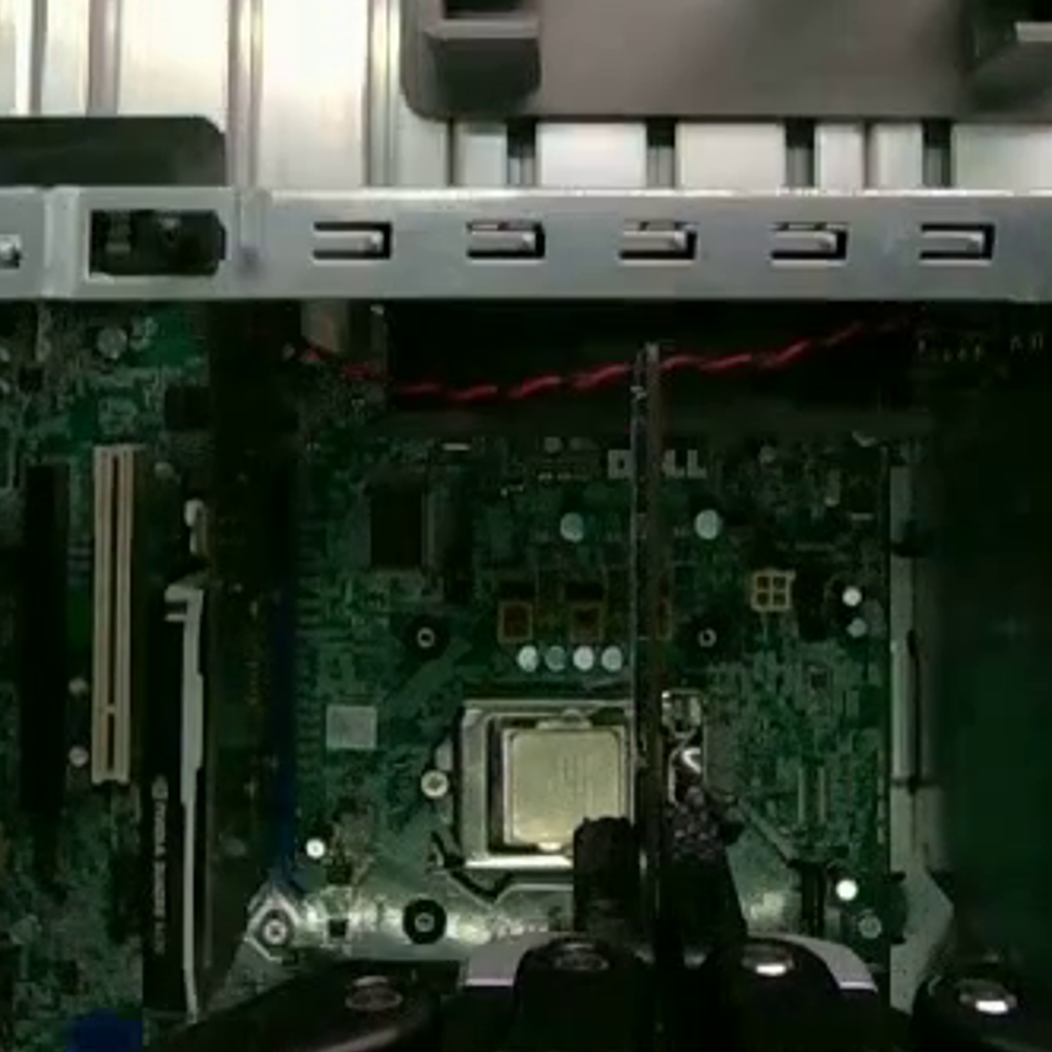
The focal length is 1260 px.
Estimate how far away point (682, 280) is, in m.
0.183
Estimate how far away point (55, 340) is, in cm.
33.5
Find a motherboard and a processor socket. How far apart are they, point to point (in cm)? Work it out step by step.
Motherboard: at (451, 647), depth ≈ 33.5 cm
Processor socket: at (543, 758), depth ≈ 32.9 cm
Gap in the image plane ≈ 3.7 cm
Depth gap = 33.5 - 32.9 = 0.6 cm
Distance = √(gap in the image plane² + depth gap²) = √(3.7² + 0.6²) = 3.7 cm
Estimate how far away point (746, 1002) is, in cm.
10.7
